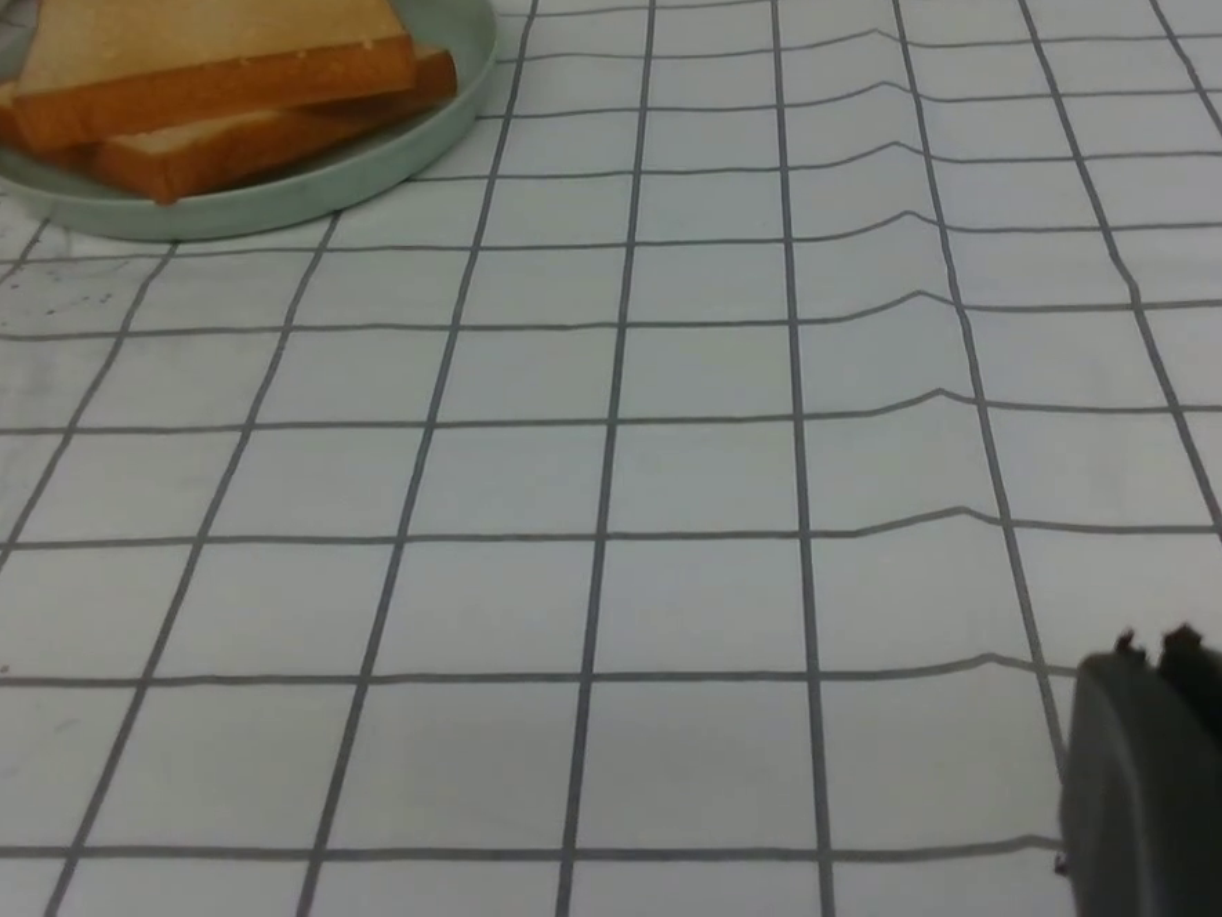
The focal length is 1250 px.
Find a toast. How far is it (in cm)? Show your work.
Location: (257, 31)
Opposite edges: (20, 74), (393, 10)
Span in pixels = sqrt((393 - 20)^2 + (74 - 10)^2) = 378 px
Real span ≈ 11.3 cm
Distance from the camera = focal length * real span / span in pixels = 1250 * 11.3 / 378 = 37.4 cm
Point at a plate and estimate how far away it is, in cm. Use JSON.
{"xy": [362, 169], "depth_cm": 38.6}
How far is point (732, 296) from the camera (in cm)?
35.5
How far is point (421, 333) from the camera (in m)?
0.352
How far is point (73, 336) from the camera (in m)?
0.361
